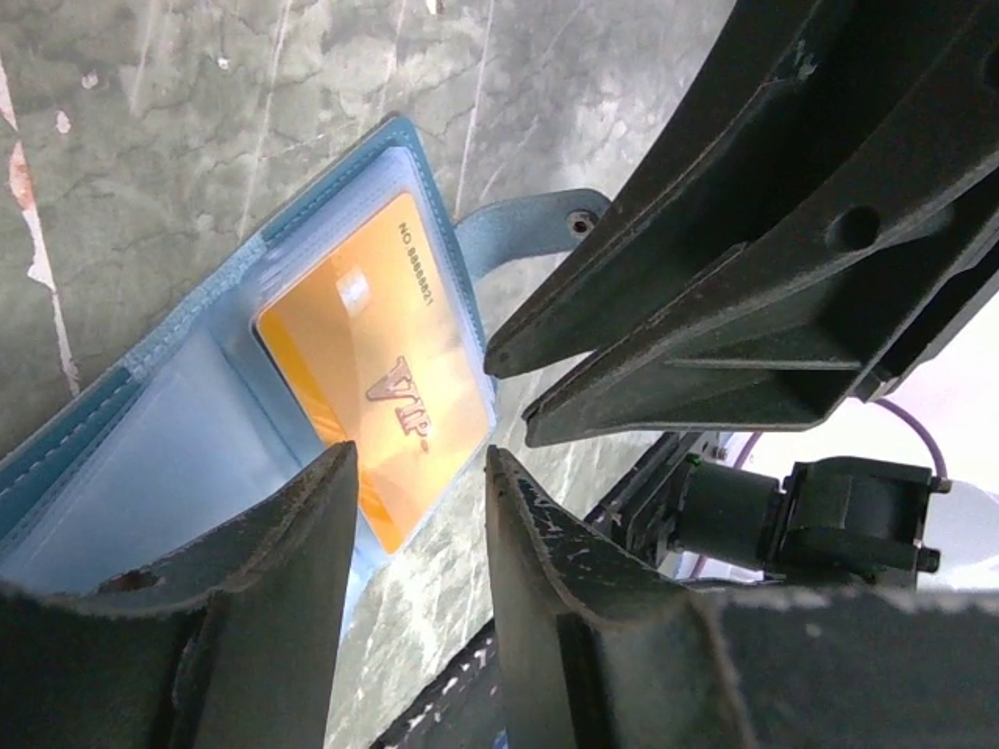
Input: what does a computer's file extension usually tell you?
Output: the type of file
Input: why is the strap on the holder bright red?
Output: it isn't red, the strap is blue.
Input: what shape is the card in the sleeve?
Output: it's a rectangle with rounded corners.
Input: What's the z-distance of the gold credit card at (373, 367) from the camera, in cm? Reply in plain English.
Output: From where the picture was taken, the gold credit card at (373, 367) is about 17.0 centimetres away.
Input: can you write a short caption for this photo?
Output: black gripper fingers reach around an open blue holder on a worn grey surface.
Input: distance left right from fingers to the gold credit card at (373, 367), in cm? Reply in plain English.
Output: The arm's lateral step to align the jaws with the gold credit card at (373, 367) is 1.3 centimetres to the left.
